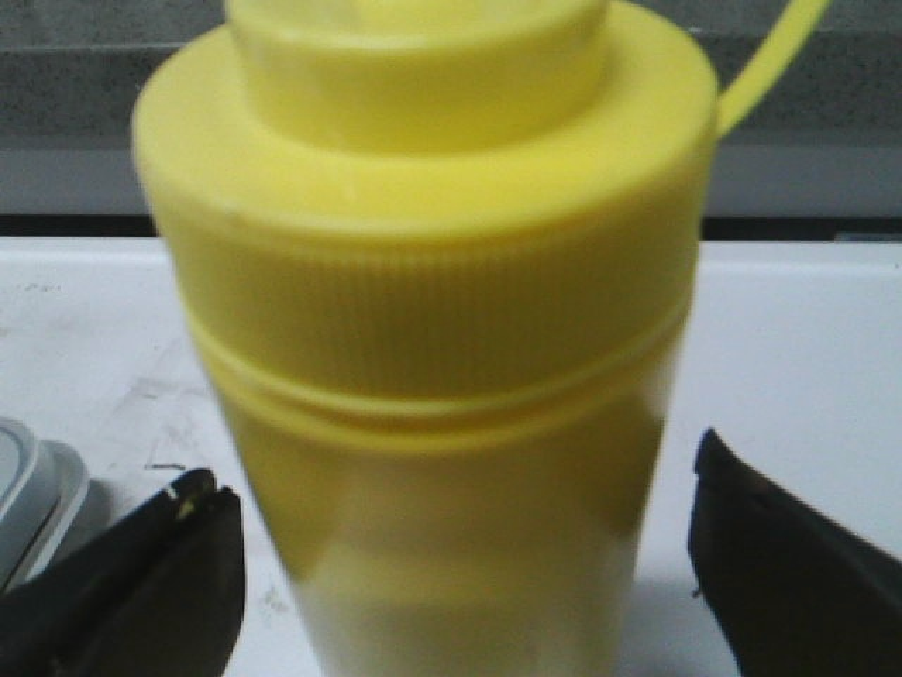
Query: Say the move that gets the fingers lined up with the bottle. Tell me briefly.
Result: It needs 0.005 m to the left and 0.056 m up.
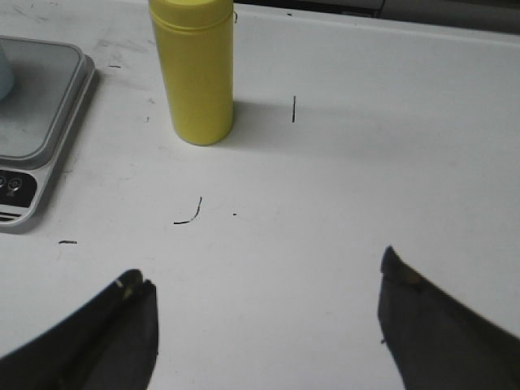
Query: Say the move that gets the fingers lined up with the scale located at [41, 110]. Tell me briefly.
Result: It needs 0.206 m to the left and 0.005 m up.
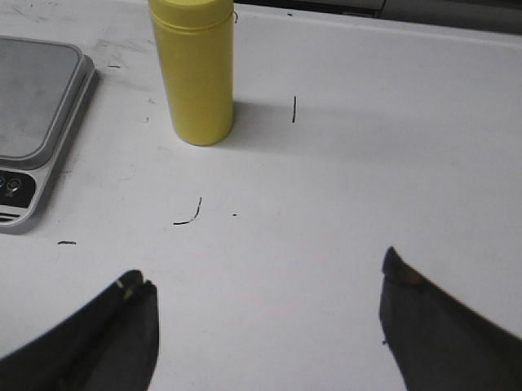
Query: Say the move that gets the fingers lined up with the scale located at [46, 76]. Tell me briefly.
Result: It needs 0.212 m to the left and 0.032 m up.
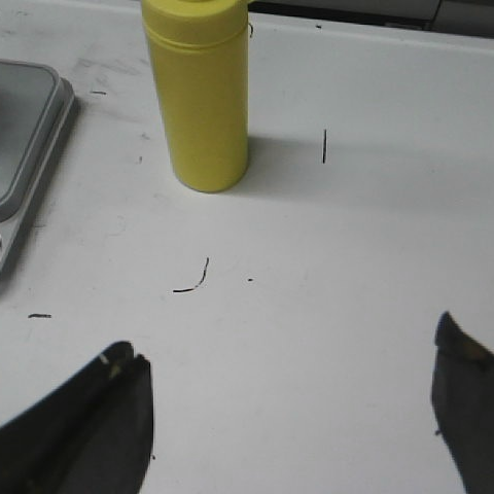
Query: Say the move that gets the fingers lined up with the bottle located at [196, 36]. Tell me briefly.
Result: It needs 0.050 m to the left and 0.075 m up.
